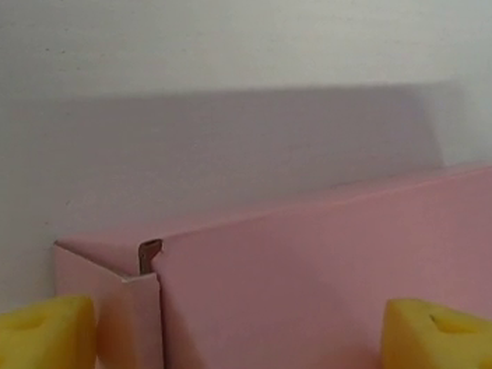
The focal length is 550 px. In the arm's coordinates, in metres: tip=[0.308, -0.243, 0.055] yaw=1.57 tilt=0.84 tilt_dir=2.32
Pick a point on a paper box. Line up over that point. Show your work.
Paper box: at (276, 291)
Spot straight below the gripper: (240, 323)
Error right in the image ≈ 0.004 m
Error up in the image ≈ 0.005 m
Image right, in the arm's axes = (cos(yaw), sin(yaw)) = (cos(1.57), sin(1.57)) = (0.001, 1.000)
Image up, in the arm's axes = (-sin(yaw), cos(yaw)) = (-1.000, 0.001)
Move = error right * image right + error up * image up = 0.004 * (0.001, 1.000) + 0.005 * (-1.000, 0.001) = (-0.005, 0.004) m
New position = tip + move = (0.308, -0.243) + (-0.005, 0.004) = (0.303, -0.239) m
Length of the move = sqrt((-0.005)^2 + 0.004^2) = 0.006 m
Lined up before the move (within 0.02 m)? 0.006 < 0.02, so yes
